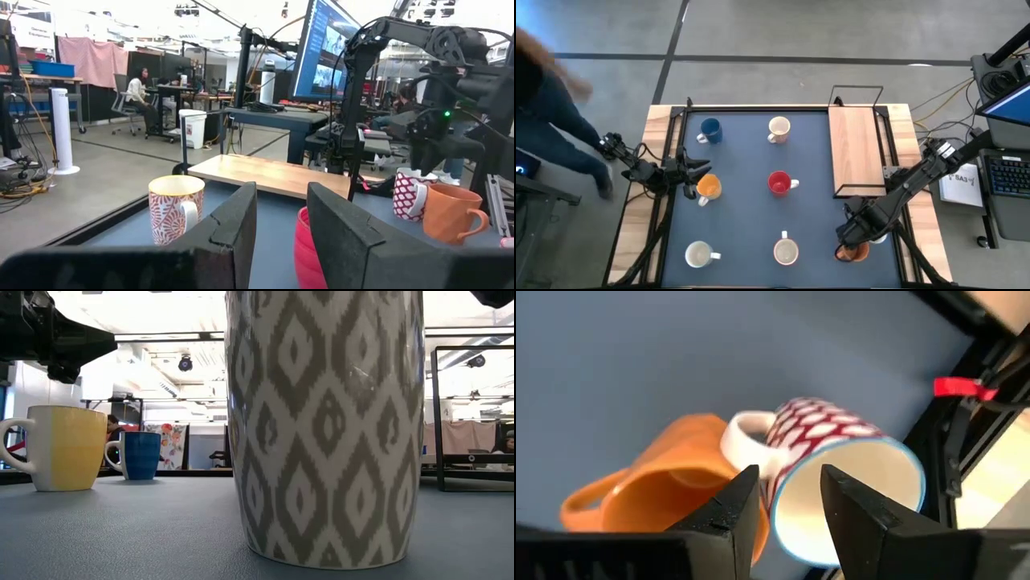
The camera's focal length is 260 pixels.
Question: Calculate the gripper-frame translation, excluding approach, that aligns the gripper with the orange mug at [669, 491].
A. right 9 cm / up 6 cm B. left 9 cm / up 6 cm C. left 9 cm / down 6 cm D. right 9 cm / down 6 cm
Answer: C. left 9 cm / down 6 cm

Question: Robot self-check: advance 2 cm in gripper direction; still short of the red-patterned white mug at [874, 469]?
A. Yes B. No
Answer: A. Yes

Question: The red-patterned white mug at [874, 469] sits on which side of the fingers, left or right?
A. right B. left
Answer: A. right

